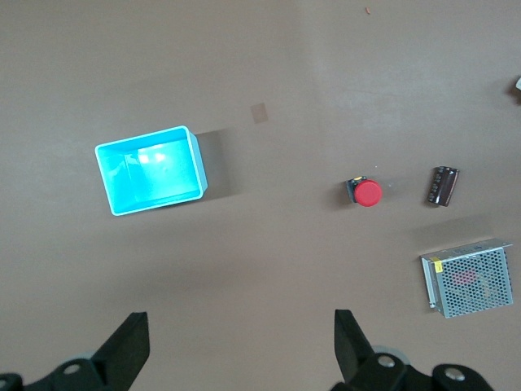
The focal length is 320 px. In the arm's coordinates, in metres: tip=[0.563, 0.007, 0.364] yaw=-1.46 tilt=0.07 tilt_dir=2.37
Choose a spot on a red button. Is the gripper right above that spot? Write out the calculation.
Red button: pixel (368, 191)
Where the gripper would land: (269, 206)
Offset right in the picture: about 0.143 m
Offset up in the picture: about 0.031 m
Picture right, in the arm's axes = (cos(yaw), sin(yaw)) = (cos(-1.46), sin(-1.46)) = (0.111, -0.994)
Picture up, in the arm's axes = (-sin(yaw), cos(yaw)) = (0.994, 0.111)
Move = offset right * picture right + offset up * picture up = 0.143 * (0.111, -0.994) + 0.031 * (0.994, 0.111) = (0.047, -0.139) m
Goal = tip + move = (0.563, 0.007) + (0.047, -0.139) = (0.610, -0.132) m
Distance to move = sqrt(0.047^2 + (-0.139)^2) = 0.147 m
Lined up (within 0.02 m)? 0.147 >= 0.02, so no
